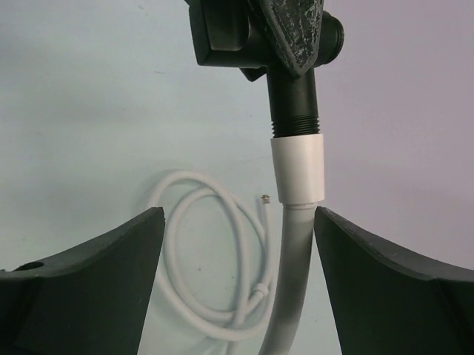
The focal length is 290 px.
Operator: The gripper must shift which way to line up with the white hose at pixel [200, 316], left or right?
[a] left
[b] right
Robot: a
Operator: To grab the white end fitting at pixel [298, 154], do I steer left or right?
[a] left
[b] right
Robot: b
Operator: how far the black fitting at pixel [293, 103] from gripper fingers
[a] 2.5 inches
[b] 0.7 inches
[c] 4.6 inches
[d] 1.3 inches
Robot: a
Operator: How far forward along the gripper's pointing direction does the white hose at pixel [200, 316] sit relative to the gripper's fingertips?
Robot: 0.8 inches
